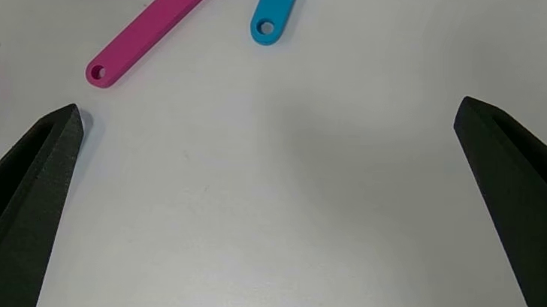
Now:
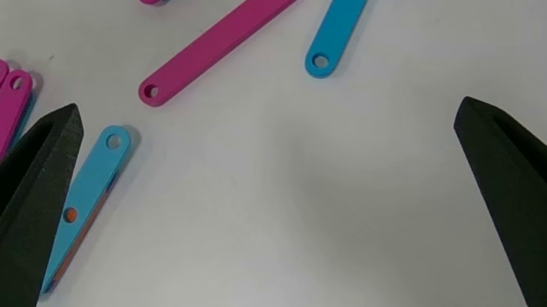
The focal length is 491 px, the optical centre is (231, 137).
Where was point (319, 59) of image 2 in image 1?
[265, 25]
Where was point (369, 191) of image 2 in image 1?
[322, 157]
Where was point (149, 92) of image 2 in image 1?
[97, 74]
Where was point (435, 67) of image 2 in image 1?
[383, 24]
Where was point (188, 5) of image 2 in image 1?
out of view
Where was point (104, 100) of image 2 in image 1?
[53, 85]
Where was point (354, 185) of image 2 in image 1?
[306, 151]
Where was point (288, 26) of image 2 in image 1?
out of view
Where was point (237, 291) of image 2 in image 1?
[198, 266]
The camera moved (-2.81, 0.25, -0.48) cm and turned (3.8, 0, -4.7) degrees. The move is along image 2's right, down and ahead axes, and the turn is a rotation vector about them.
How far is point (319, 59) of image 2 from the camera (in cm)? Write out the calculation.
Same point in image 1: (265, 25)
Lens distortion: small
With the camera's turn undone = (265, 25) rotated by (-3.8, 0, 4.7) degrees = (272, 62)
Parallax in x = 272 − 319 = -47 px
Pixels from centre = 272 − 231 = 41 px
Depth = (focal length × move right − pixels from centre × move ahead) ÷ parallax = (491 × (-2.81) − 41 × (-0.48)) ÷ (-47) = (-1379.71 − (-19.68)) ÷ (-47) = -1360.03 ÷ (-47) = 28.9 cm
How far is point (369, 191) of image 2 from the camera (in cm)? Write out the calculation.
Same point in image 1: (322, 157)
Lens distortion: small
With the camera's turn undone = (322, 157) rotated by (-3.8, 0, 4.7) degrees = (319, 197)
Parallax in x = 319 − 369 = -50 px
Pixels from centre = 319 − 231 = 88 px
Depth = (focal length × move right − pixels from centre × move ahead) ÷ parallax = (491 × (-2.81) − 88 × (-0.48)) ÷ (-50) = (-1379.71 − (-42.24)) ÷ (-50) = -1337.47 ÷ (-50) = 26.7 cm
